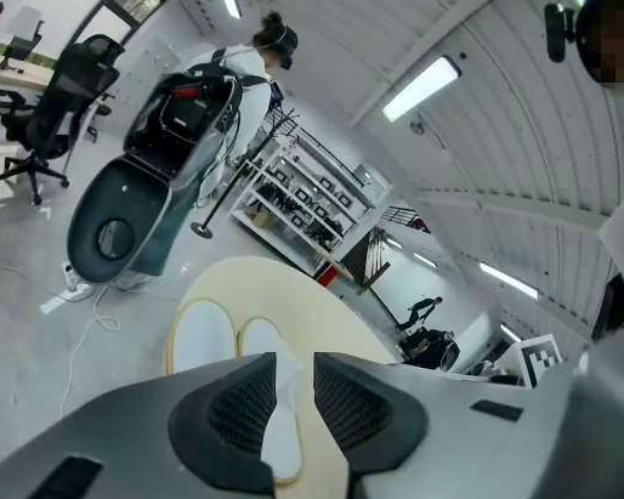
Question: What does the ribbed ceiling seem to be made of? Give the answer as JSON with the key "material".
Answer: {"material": "metal"}

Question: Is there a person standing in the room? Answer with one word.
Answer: Yes

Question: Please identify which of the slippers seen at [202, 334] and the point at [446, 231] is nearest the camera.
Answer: The slippers seen at [202, 334]

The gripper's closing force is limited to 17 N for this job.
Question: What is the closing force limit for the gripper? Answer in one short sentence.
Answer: The closing force limit is 17 N.

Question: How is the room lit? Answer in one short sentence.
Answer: The room is brightly lit by long white lights on the ceiling.

